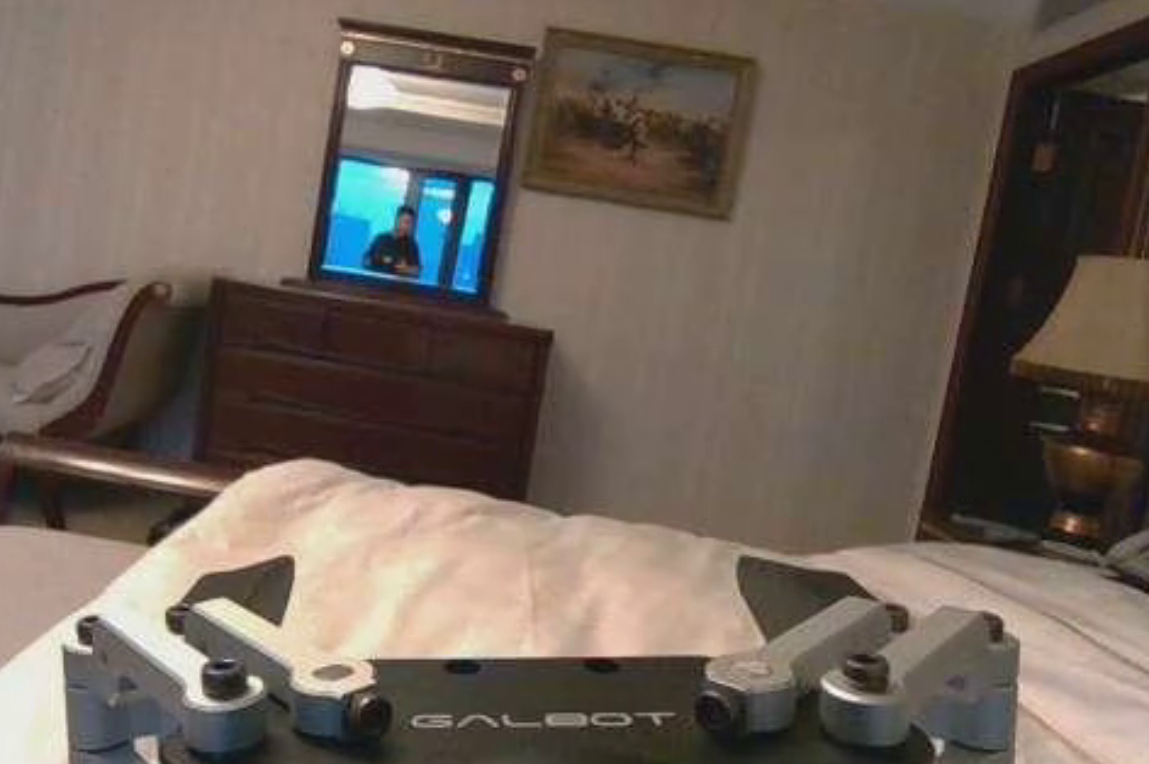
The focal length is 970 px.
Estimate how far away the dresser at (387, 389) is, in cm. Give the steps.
True size ≈ 109.9 cm
Edges: (206, 368), (537, 408)
Size in pixels = √((537 - 206)² + (408 - 368)²) = 333 px
Distance = focal length × true size / size in pixels = 970 × 109.9 / 333 = 320.1 cm
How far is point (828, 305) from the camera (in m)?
3.612
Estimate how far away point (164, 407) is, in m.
3.494
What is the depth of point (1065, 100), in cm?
331.4
